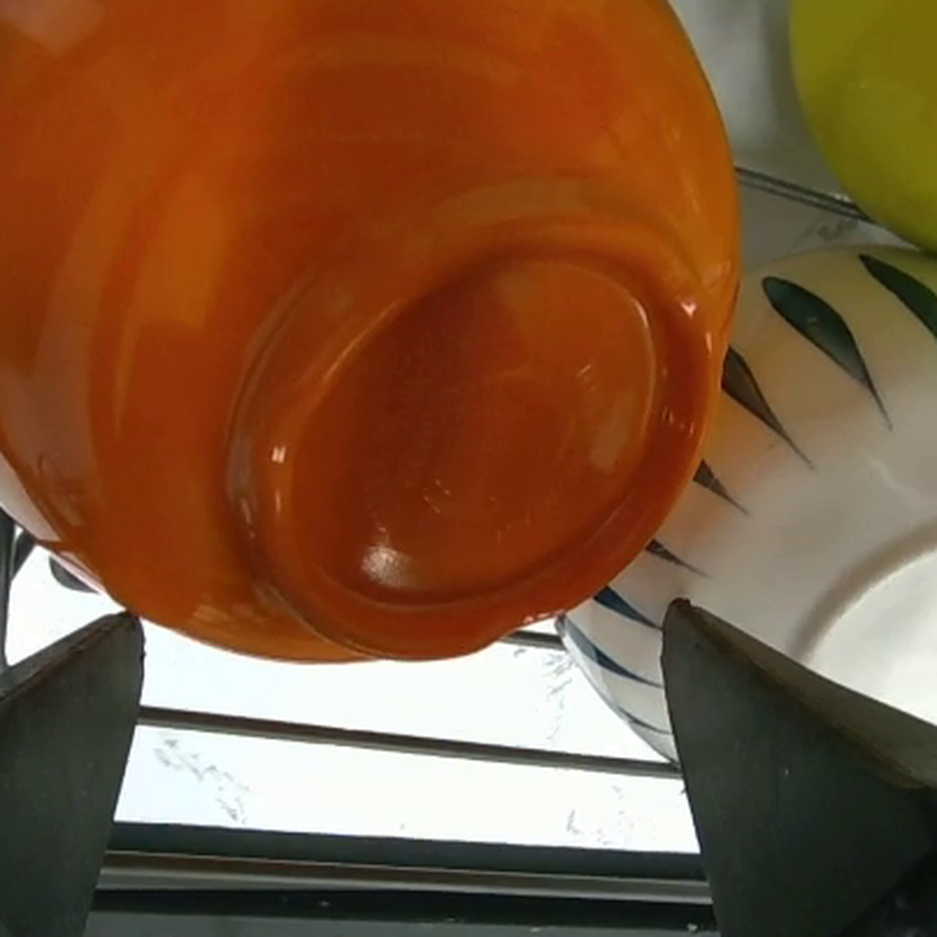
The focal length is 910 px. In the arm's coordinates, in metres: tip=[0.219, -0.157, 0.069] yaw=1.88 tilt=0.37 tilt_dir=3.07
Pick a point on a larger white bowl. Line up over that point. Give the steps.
Larger white bowl: pixel (910, 510)
Spot straight below the gripper: (359, 460)
Offset right in the picture ≈ 0.076 m
Offset up in the picture ≈ 0.024 m (measured in the arm's xy plane; from this camera angle, the point appears below the landing spot)
Picture right, in the arm's axes = (cos(yaw), sin(yaw)) = (cos(1.88), sin(1.88)) = (-0.304, 0.953)
Picture up, in the arm's axes = (-sin(yaw), cos(yaw)) = (-0.953, -0.304)
Move = offset right · picture right + offset up · picture up = 0.076 · (-0.304, 0.953) + 0.024 · (-0.953, -0.304) = (-0.046, 0.065) m
New position = tip + move = (0.219, -0.157) + (-0.046, 0.065) = (0.173, -0.092) m
Length of the move = √((-0.046)² + 0.065²) = 0.080 m
Already lined up (within 0.02 m)? 0.080 ≥ 0.02, so no
